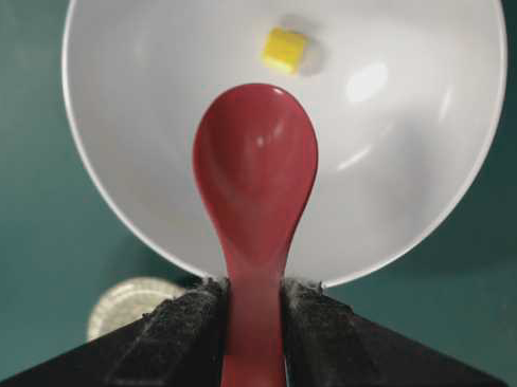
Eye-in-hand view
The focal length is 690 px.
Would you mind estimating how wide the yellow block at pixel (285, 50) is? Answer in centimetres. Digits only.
1.6

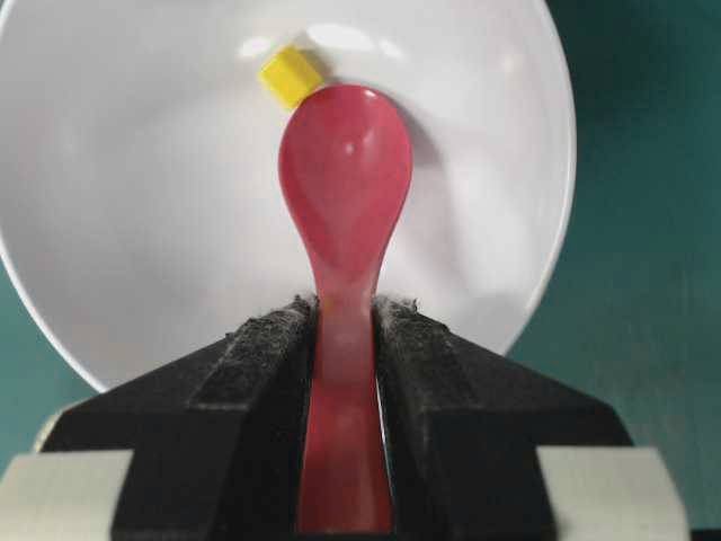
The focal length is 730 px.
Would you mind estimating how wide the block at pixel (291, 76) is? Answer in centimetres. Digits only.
1.4

